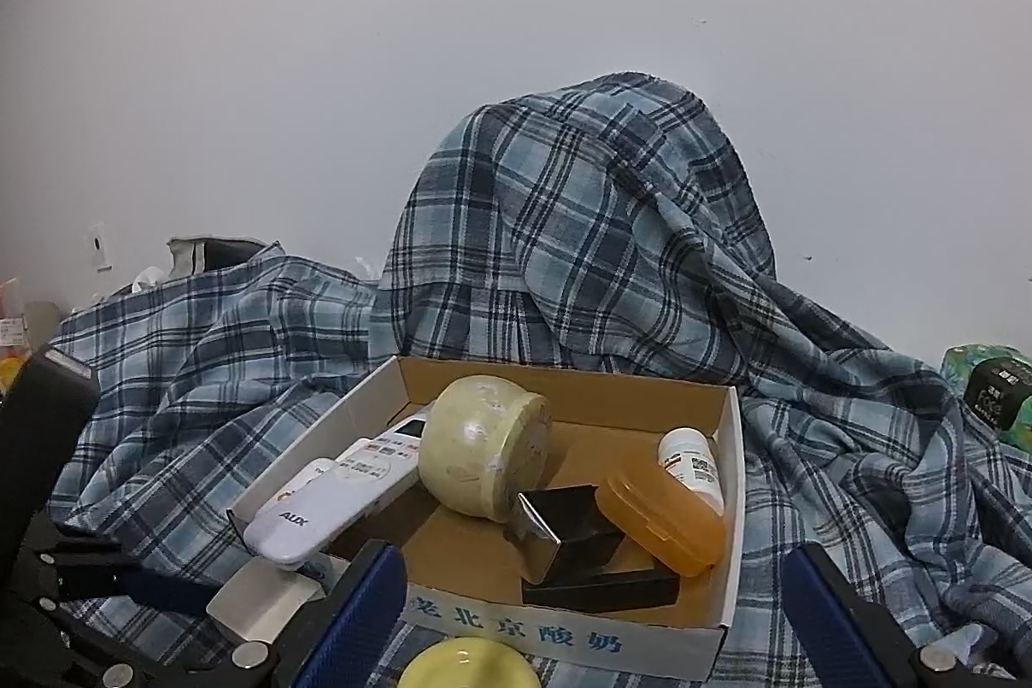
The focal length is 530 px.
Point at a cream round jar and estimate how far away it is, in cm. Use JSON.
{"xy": [485, 449], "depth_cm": 24.0}
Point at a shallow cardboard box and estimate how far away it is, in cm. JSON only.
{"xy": [558, 628], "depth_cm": 18.5}
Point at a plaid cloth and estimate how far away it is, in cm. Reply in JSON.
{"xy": [592, 244], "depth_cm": 30.7}
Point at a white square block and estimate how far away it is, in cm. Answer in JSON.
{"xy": [259, 598], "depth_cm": 19.6}
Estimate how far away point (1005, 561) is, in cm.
19.3
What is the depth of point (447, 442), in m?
0.24
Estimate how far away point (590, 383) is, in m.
0.34
